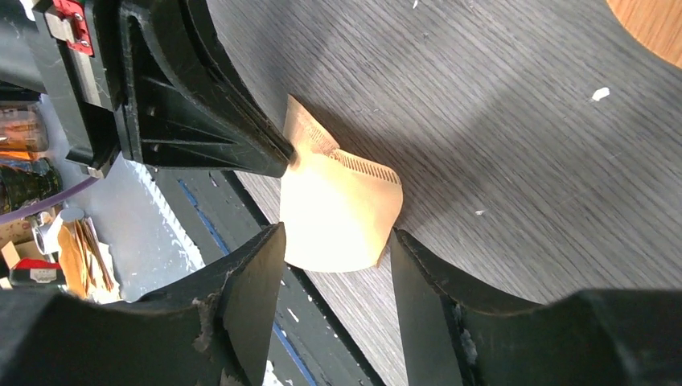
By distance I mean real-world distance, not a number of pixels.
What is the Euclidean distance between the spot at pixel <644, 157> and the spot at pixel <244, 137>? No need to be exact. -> Approximately 17 cm.
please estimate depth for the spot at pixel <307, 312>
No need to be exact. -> 26 cm, roughly.
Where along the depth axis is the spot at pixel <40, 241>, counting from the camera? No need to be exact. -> Roughly 63 cm.
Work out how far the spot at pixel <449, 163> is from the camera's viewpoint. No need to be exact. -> The depth is 16 cm.
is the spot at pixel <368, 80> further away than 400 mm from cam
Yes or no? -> no
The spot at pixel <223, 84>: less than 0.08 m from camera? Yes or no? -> no
